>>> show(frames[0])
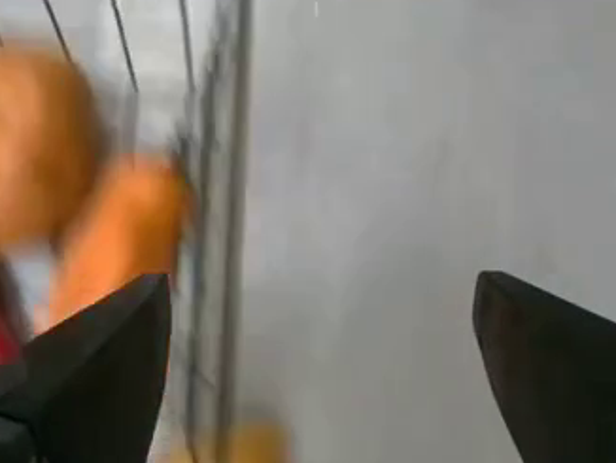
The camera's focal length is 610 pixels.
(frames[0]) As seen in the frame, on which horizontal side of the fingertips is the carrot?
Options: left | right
left
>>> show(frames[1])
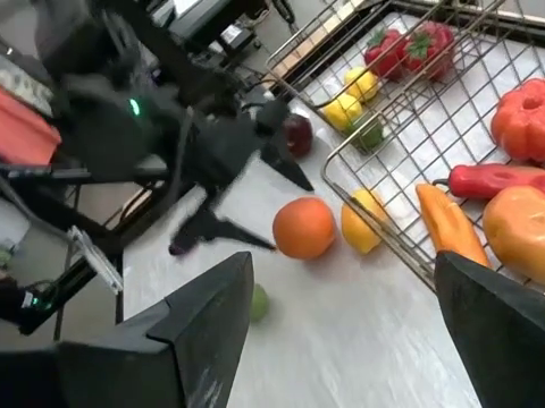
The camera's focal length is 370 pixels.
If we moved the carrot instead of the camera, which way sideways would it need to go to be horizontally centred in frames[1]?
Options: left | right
left
